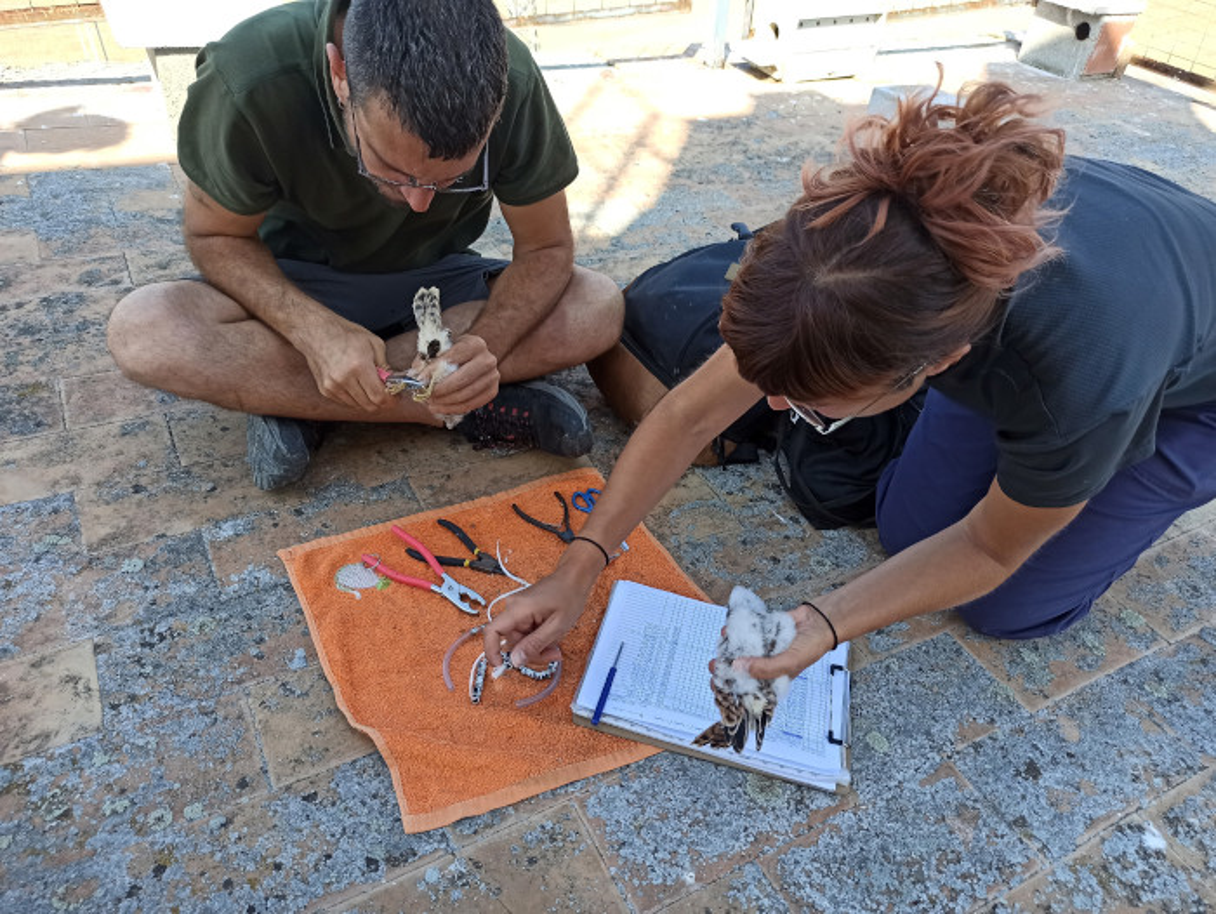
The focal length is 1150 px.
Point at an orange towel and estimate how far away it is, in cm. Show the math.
Position in the image: (422, 629)
Endpoints: (426, 515), (499, 807)
Size in pixels = √((499 − 426)² + (807 − 515)²) = 301 px
True size ≈ 32.0 cm
Depth = focal length × true size ÷ size in pixels = 1150 × 32.0 ÷ 301 = 122.3 cm
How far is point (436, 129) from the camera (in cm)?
107.5
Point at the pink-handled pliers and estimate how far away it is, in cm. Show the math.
Position in the image: (440, 588)
Endpoints: (365, 555), (483, 605)
Size in pixels = √((483 − 365)² + (605 − 555)²) = 128 px
True size ≈ 14.8 cm
Depth = focal length × true size ÷ size in pixels = 1150 × 14.8 ÷ 128 = 133.0 cm
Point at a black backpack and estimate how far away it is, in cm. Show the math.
Position in the image: (794, 445)
Endpoints: (641, 275), (871, 525)
Size in pixels = √((871 − 641)² + (525 − 275)²) = 340 px
True size ≈ 46.4 cm
Depth = focal length × true size ÷ size in pixels = 1150 × 46.4 ÷ 340 = 156.9 cm
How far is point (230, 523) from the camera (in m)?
1.402
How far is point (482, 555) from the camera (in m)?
1.380
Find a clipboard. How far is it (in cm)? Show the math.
Position in the image: (706, 647)
Endpoints: (591, 650), (848, 748)
Size in pixels = √((848 − 591)² + (748 − 650)²) = 275 px
True size ≈ 28.8 cm
Depth = focal length × true size ÷ size in pixels = 1150 × 28.8 ÷ 275 = 120.4 cm
